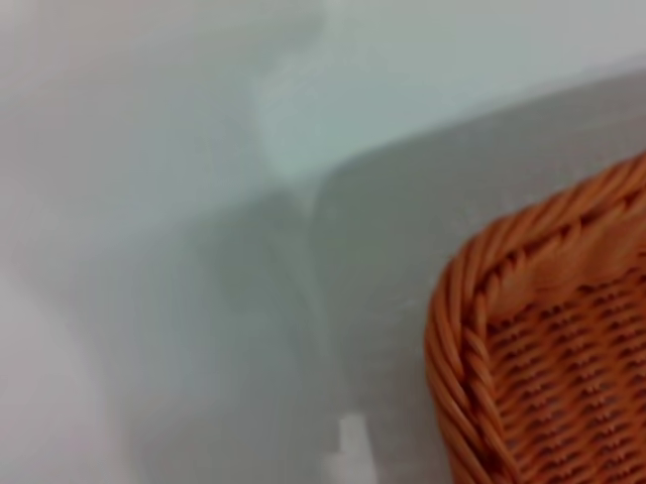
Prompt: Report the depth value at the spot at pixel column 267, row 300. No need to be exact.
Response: Approximately 29 centimeters.

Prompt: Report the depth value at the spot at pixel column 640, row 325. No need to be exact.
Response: Approximately 28 centimeters.

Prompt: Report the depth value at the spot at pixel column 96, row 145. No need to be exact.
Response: Approximately 28 centimeters.

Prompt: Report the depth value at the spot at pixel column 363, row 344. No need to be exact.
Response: Approximately 29 centimeters.

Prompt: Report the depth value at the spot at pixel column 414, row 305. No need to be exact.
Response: Approximately 29 centimeters.

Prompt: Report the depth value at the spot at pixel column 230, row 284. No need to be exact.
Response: Approximately 29 centimeters.

